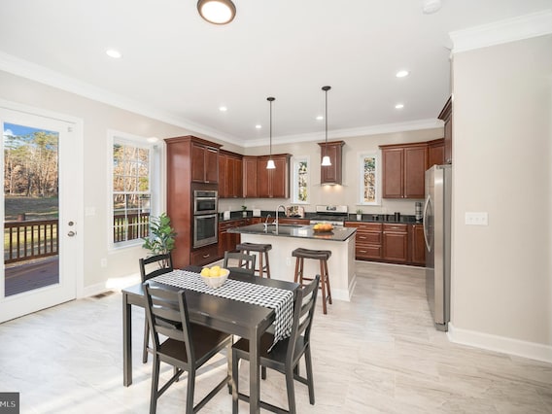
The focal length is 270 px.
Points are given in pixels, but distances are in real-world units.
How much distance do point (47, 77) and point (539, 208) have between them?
17.7 ft

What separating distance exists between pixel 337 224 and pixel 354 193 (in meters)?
0.93

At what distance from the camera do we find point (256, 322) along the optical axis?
1.48m

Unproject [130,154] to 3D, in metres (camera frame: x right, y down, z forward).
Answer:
(-2.43, -0.88, 4.40)

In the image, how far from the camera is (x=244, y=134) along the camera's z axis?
6789mm

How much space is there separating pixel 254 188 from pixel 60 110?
14.6ft

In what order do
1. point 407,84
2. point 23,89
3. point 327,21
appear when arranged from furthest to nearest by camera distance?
point 407,84
point 23,89
point 327,21

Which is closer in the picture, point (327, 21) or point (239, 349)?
point (239, 349)

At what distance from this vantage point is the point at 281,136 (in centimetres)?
699

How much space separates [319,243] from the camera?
4010 mm

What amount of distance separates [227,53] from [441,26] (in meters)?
2.09

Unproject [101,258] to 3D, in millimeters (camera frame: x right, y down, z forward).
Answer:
(-2577, 753, 3869)

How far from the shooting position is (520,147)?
256 centimetres

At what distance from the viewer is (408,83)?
3.81 meters

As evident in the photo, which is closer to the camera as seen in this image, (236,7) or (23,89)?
(236,7)

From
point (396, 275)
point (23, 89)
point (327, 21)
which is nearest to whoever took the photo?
point (327, 21)

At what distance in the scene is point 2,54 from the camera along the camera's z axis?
2770 mm

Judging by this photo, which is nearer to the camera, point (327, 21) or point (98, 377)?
point (98, 377)

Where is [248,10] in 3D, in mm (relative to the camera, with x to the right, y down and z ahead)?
(-236, -1646, 2255)

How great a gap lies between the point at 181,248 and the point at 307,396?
3.57 m

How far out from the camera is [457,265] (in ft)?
9.08

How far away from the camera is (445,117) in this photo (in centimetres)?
323

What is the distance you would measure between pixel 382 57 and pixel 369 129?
10.4 feet
